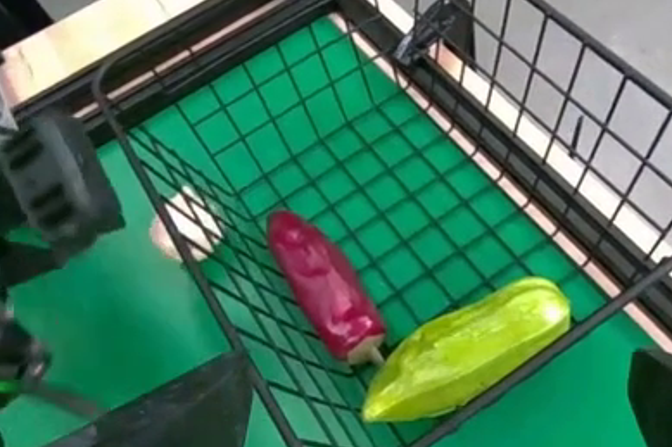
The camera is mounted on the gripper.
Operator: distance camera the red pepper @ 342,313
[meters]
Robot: roughly 0.334 meters
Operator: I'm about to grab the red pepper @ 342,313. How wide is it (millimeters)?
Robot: roughly 41 millimeters
